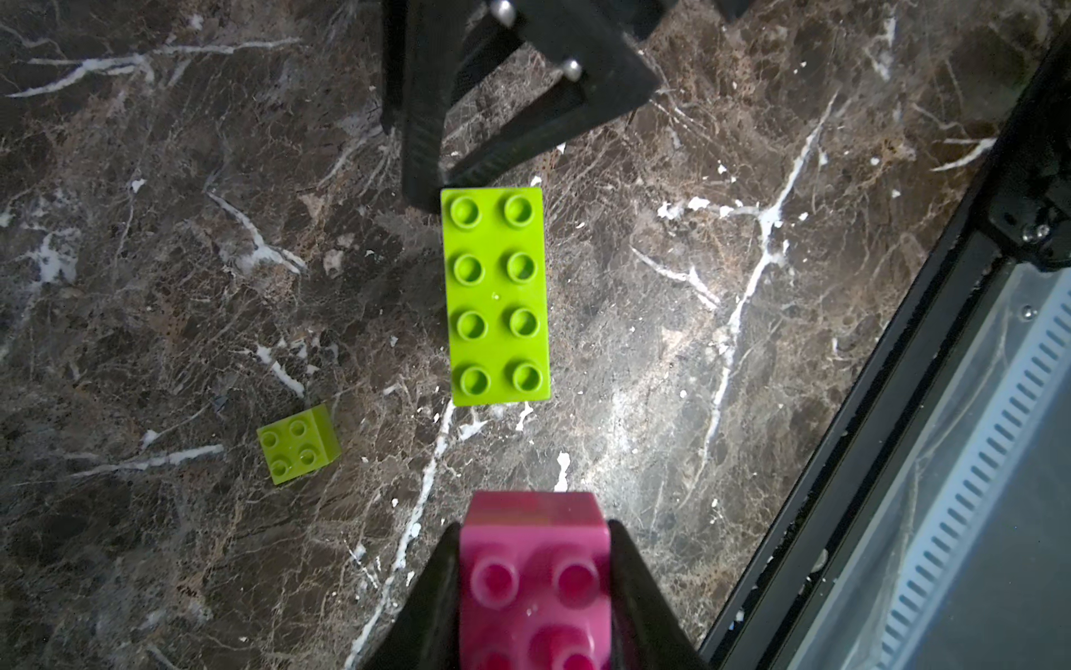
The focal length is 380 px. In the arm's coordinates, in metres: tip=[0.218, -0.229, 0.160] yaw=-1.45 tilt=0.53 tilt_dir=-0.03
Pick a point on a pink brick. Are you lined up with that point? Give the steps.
Pink brick: at (533, 538)
Where the gripper would land: (526, 537)
Error right in the image: about 0.000 m
Error up in the image: about 0.008 m
Image right, in the arm's axes = (cos(yaw), sin(yaw)) = (cos(-1.45), sin(-1.45)) = (0.121, -0.993)
Image up, in the arm's axes = (-sin(yaw), cos(yaw)) = (0.993, 0.121)
Move = error right * image right + error up * image up = 0.000 * (0.121, -0.993) + 0.008 * (0.993, 0.121) = (0.008, 0.001) m
Goal = tip + move = (0.218, -0.229) + (0.008, 0.001) = (0.226, -0.228) m
Distance to move = sqrt(0.008^2 + 0.001^2) = 0.008 m
Lined up (within 0.02 m)? 0.008 < 0.02, so yes
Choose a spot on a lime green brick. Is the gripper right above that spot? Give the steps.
Lime green brick: at (492, 219)
Where the gripper would land: (526, 537)
Error right in the image: about -0.008 m
Error up in the image: about 0.083 m
Image right, in the arm's axes = (cos(yaw), sin(yaw)) = (cos(-1.45), sin(-1.45)) = (0.121, -0.993)
Image up, in the arm's axes = (-sin(yaw), cos(yaw)) = (0.993, 0.121)
Move = error right * image right + error up * image up = -0.008 * (0.121, -0.993) + 0.083 * (0.993, 0.121) = (0.081, 0.018) m
Goal = tip + move = (0.218, -0.229) + (0.081, 0.018) = (0.299, -0.211) m
Distance to move = sqrt(0.081^2 + 0.018^2) = 0.083 m
Lined up (within 0.02 m)? 0.083 >= 0.02, so no
